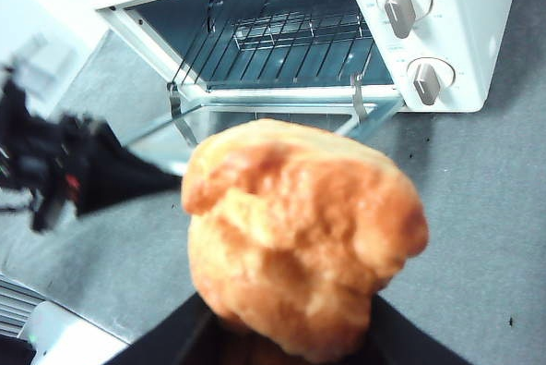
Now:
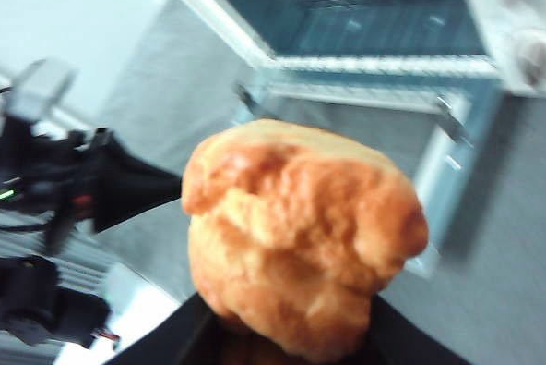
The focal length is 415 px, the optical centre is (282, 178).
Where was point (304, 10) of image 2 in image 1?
[237, 50]
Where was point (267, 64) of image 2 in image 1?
[200, 95]
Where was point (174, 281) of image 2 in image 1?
[108, 311]
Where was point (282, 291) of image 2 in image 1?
moved
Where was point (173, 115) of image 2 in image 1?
hidden
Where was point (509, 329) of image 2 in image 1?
[425, 317]
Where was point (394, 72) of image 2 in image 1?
[317, 101]
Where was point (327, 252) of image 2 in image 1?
moved
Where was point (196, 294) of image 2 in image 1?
on the gripper
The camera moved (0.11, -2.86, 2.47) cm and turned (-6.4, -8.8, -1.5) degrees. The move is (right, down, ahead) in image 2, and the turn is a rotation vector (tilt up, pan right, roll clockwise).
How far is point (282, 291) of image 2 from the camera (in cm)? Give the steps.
Same point in image 1: it moved, so can't triangulate
Depth ~ 7.6 cm
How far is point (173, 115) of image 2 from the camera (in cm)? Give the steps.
Same point in image 1: hidden, so can't triangulate
Depth ~ 67.5 cm
